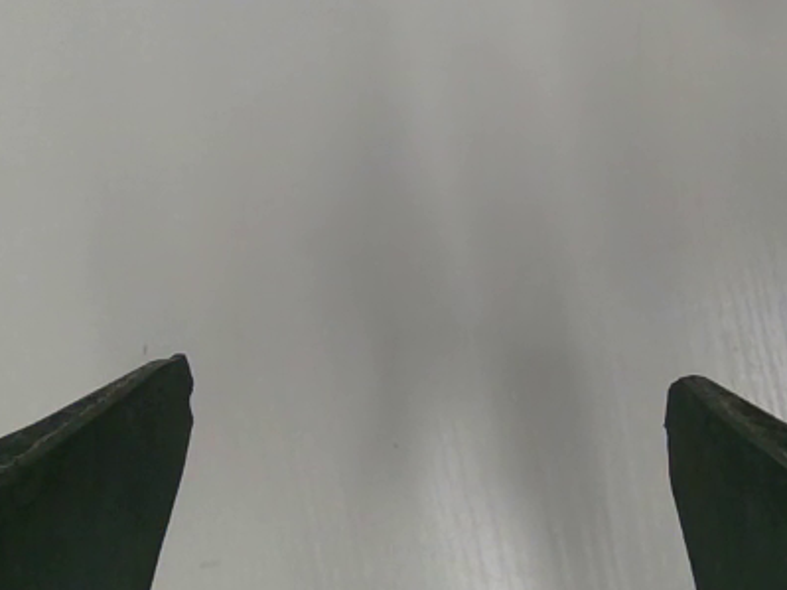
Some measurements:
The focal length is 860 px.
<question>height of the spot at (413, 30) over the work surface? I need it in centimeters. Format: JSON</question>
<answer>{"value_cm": 0.0}</answer>
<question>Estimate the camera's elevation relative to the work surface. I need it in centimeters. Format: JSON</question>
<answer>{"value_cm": 26.9}</answer>
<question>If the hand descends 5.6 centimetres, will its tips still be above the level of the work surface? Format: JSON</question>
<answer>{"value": true}</answer>
